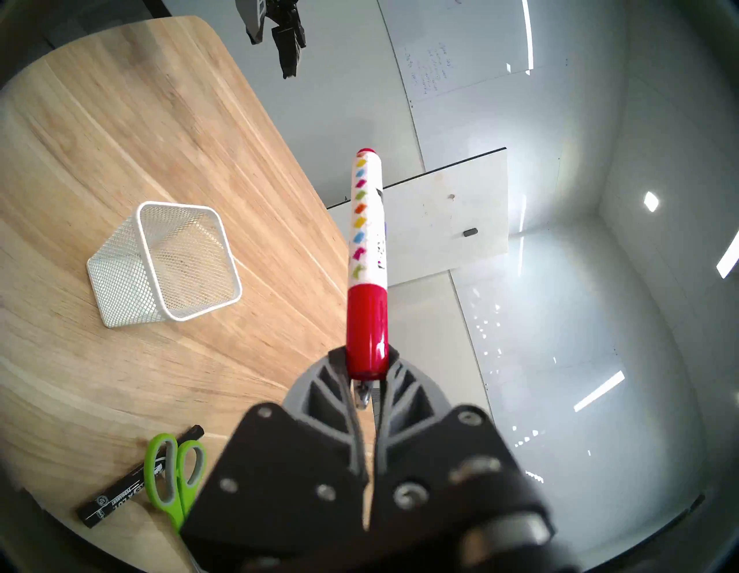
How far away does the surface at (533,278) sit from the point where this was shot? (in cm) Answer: approximately 266.9 centimetres
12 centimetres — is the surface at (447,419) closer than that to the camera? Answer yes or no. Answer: yes
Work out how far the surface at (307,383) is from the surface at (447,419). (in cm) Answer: approximately 4.5 centimetres
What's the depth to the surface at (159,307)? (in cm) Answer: approximately 18.7 centimetres
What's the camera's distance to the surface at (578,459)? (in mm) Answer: approximately 1721 millimetres
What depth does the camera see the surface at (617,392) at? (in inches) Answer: approximately 73.0 inches
